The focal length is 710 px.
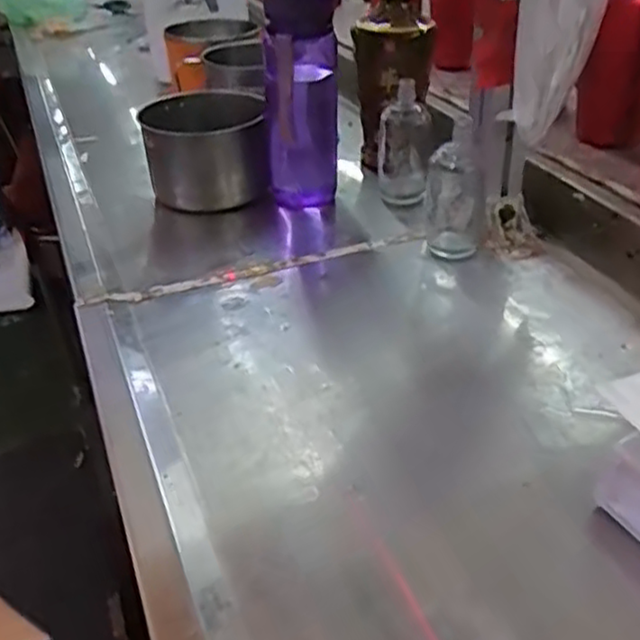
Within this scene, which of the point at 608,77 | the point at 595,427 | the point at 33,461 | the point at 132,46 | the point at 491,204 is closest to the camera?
the point at 595,427

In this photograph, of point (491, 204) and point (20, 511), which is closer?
point (491, 204)

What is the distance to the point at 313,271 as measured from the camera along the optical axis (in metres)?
0.636

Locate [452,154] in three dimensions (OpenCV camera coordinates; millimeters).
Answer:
(117, -146, 619)

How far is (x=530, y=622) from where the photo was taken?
0.337 meters

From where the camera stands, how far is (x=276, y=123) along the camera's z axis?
68.4 centimetres

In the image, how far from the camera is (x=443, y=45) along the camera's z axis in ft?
3.378

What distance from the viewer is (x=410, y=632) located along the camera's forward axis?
0.336 meters

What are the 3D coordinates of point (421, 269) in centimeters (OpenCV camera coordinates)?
(9.4, -4.6, 65.0)

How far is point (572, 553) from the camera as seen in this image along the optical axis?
37.2 cm

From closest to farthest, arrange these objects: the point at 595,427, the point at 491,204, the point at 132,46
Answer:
1. the point at 595,427
2. the point at 491,204
3. the point at 132,46

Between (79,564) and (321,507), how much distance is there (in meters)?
0.520

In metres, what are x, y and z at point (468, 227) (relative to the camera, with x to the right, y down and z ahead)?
(0.137, -0.085, 0.650)

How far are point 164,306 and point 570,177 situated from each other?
400mm

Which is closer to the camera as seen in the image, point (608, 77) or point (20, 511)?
point (608, 77)

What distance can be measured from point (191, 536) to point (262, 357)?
15.9cm

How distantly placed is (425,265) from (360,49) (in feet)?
0.891

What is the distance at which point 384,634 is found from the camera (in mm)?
337

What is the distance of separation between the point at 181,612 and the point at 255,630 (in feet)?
0.135

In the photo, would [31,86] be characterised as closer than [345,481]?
No

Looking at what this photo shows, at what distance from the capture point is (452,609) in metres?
0.344

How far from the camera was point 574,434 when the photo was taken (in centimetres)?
45.7

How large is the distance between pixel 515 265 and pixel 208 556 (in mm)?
384
